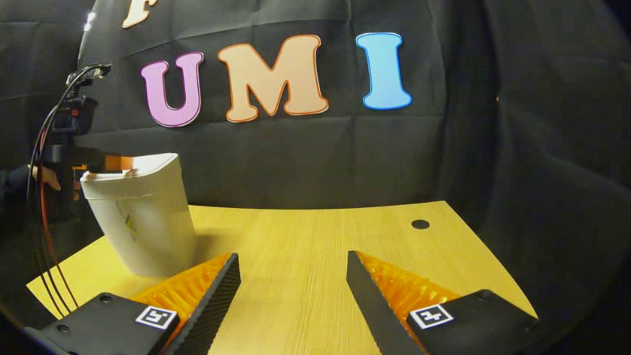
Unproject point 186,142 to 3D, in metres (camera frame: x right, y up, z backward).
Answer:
(-0.485, 0.148, -0.840)

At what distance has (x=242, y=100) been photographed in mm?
771

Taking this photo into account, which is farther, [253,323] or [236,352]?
[253,323]

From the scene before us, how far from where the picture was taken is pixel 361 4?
628 millimetres

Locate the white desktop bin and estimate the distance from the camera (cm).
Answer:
[145, 226], 38.2 cm

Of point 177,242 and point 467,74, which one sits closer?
point 177,242

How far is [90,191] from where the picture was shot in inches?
12.20

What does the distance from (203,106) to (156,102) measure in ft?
0.767

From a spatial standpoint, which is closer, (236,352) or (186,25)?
(236,352)

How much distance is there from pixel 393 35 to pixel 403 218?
2.151 ft

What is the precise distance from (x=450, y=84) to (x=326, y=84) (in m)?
0.421

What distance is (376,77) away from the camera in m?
0.702

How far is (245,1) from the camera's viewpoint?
652mm

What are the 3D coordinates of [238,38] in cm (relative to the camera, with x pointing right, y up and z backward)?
(-25.2, 54.1, -69.4)

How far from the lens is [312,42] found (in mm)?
683

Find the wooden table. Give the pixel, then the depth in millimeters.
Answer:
[311, 236], 645 millimeters

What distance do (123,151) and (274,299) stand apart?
3.315ft

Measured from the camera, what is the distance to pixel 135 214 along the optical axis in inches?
14.32

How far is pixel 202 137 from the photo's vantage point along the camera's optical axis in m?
0.827
